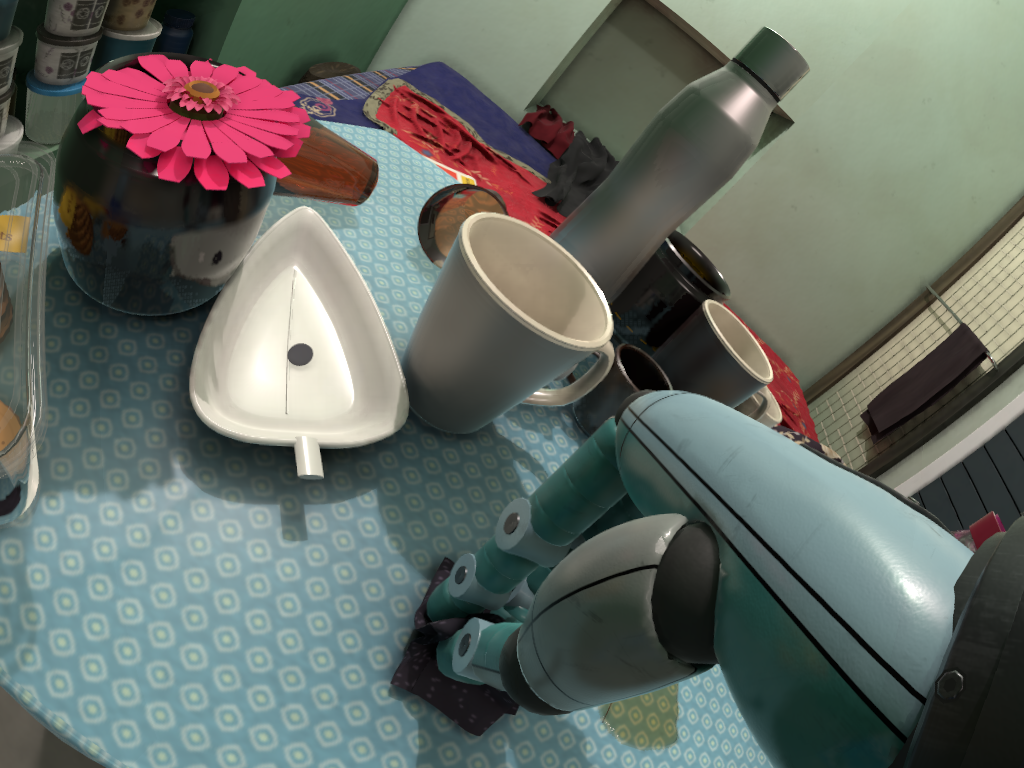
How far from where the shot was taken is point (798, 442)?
3.395 feet

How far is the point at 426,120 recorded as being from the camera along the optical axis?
1.099 m

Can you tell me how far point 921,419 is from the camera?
121.2 centimetres

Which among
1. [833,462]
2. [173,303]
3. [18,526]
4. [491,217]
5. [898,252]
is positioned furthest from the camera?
[898,252]

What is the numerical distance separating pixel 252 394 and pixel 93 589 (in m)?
0.110

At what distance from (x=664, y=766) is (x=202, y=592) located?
0.763 feet

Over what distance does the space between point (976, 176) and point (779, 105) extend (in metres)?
0.754

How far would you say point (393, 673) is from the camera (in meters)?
0.178

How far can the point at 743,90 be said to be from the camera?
28.2 centimetres

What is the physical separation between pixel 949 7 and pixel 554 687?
191.9 cm

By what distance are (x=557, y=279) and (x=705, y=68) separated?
167.6 centimetres

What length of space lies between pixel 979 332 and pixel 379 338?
5.637 feet

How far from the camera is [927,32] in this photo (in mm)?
954

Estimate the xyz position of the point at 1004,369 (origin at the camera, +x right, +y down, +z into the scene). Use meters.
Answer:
(1.338, -0.039, 0.981)

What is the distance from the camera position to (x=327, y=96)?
932mm

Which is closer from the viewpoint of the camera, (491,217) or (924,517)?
(924,517)

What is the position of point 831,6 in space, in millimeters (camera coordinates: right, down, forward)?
(908, -1072, 1022)

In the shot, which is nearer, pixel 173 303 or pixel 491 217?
pixel 173 303

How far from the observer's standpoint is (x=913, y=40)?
3.240 ft

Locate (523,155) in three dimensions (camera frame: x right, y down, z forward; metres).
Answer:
(0.032, -0.627, 1.348)

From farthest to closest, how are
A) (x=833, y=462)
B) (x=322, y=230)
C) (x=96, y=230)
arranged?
(x=322, y=230)
(x=96, y=230)
(x=833, y=462)

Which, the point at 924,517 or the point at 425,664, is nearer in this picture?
the point at 924,517

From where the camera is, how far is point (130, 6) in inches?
20.24
